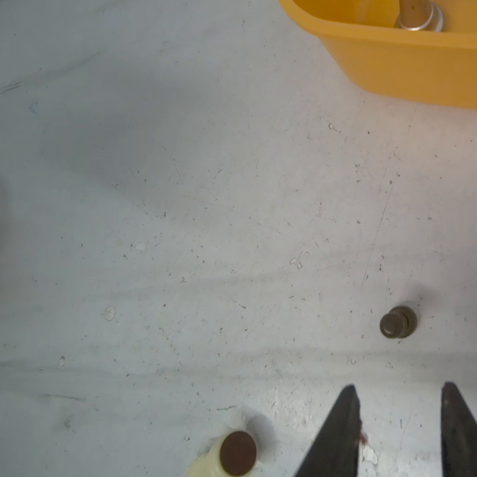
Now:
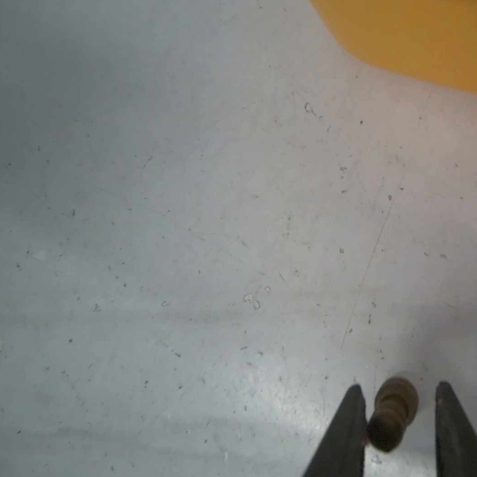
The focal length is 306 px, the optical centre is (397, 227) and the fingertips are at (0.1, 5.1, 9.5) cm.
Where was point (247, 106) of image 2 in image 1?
[287, 129]
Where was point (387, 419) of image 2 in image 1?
[394, 318]
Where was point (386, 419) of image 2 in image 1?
[394, 317]
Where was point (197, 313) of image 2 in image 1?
[256, 276]
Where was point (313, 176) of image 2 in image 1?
[336, 172]
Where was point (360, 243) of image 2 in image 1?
[371, 215]
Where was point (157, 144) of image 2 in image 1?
[224, 161]
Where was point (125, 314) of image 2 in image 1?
[204, 282]
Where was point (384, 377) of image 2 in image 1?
[392, 306]
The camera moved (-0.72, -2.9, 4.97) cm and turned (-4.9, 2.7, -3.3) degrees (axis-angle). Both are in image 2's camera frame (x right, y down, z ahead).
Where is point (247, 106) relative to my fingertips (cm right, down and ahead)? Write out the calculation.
Same point in image 1: (287, 129)
Lens distortion: small
Without the rotation = (287, 129) rotated by (4.9, -2.7, 3.3) degrees = (273, 90)
Parallax in x = 273 - 247 = 26 px
Pixels from centre = 273 - 397 = -124 px
Depth = (focal length * move right - pixels from centre * move ahead) / parallax = (306 * (-0.72) - (-124) * 4.97) / 26 = (-220.32 - (-616.28)) / 26 = 395.96 / 26 = 15.2 cm
Right of the camera ≈ -7.4 cm
Down from the camera ≈ -5.6 cm
From the fingertips = (right, down, depth) - fingertips = (-7.4, -5.6, 15.2) - (0.1, 5.1, 9.5) = (-7.5, -10.7, 5.7) cm
If I closed now, would that point be between the fingertips? no
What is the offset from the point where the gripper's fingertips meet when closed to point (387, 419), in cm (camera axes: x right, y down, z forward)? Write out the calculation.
Same point in image 1: (394, 318)
Lens distortion: small
Without the rotation = (394, 318) rotated by (4.9, -2.7, 3.3) degrees = (375, 290)
Parallax in y = 290 - 419 = -129 px
Pixels from centre = 290 - 227 = 63 px
Depth = (focal length * move down - pixels from centre * move ahead) / parallax = (306 * (-2.9) - 63 * 4.97) / (-129) = (-887.4 - 313.11) / (-129) = -1200.51 / (-129) = 9.3 cm
Right of the camera ≈ -0.3 cm
Down from the camera ≈ 5.4 cm
From the fingertips = (right, down, depth) - fingertips = (-0.3, 5.4, 9.3) - (0.1, 5.1, 9.5) = (-0.4, 0.3, -0.2) cm
If I closed now, would that point be between the fingertips? yes
